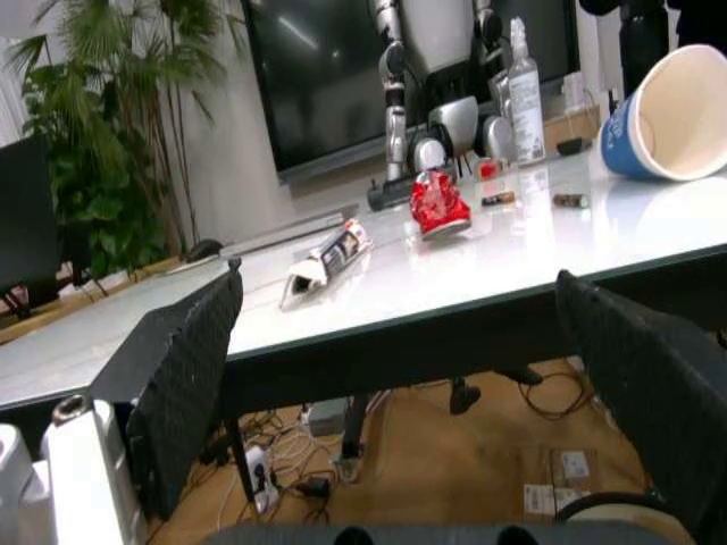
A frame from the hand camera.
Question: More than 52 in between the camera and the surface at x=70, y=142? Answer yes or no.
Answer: Yes

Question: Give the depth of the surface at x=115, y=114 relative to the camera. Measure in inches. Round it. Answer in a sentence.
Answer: The depth of the surface at x=115, y=114 is 103 in.

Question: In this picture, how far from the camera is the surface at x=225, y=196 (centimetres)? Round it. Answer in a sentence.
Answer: The surface at x=225, y=196 has a depth from the camera of 287 cm.

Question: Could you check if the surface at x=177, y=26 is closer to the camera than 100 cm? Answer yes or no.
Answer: No

